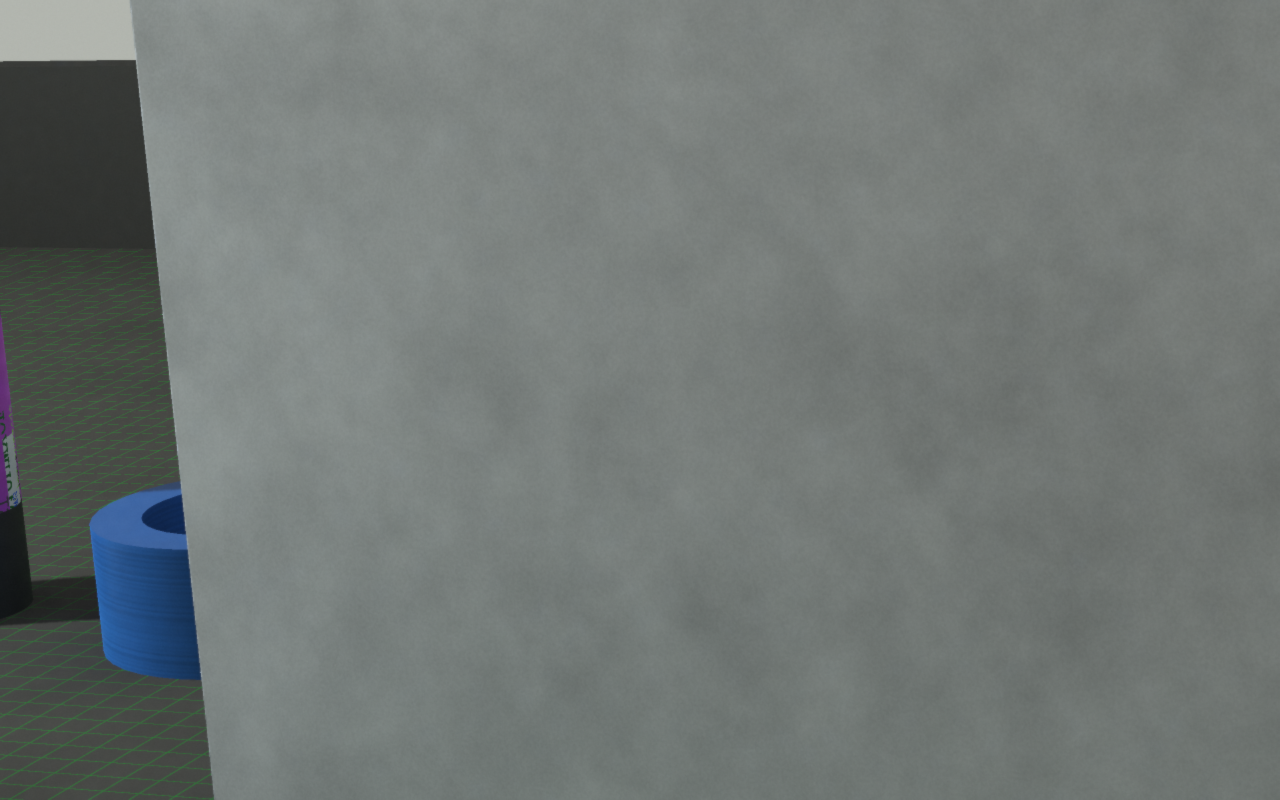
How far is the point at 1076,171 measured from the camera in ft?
3.459

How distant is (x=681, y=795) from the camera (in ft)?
3.849

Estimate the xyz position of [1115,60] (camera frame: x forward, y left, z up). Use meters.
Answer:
(1.041, -0.116, 0.083)

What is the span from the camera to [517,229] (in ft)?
3.809

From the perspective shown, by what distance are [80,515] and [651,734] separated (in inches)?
25.06

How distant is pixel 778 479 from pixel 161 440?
79.7cm

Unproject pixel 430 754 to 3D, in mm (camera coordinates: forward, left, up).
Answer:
(1224, 60, -101)

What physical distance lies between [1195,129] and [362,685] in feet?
1.078

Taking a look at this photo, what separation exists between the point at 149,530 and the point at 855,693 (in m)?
0.468

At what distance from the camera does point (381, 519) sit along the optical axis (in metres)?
1.214

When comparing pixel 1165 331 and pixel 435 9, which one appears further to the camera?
pixel 435 9

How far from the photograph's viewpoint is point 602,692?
118.1 centimetres

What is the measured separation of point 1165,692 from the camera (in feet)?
3.524

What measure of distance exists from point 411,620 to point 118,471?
0.640 m

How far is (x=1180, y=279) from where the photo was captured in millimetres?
1044

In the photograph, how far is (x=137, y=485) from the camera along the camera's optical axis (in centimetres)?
180.8

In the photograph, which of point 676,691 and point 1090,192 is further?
point 676,691

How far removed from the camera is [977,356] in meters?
1.084

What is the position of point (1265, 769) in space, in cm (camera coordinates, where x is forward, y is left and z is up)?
(106.2, -15.5, -9.2)

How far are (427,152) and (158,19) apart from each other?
0.100m
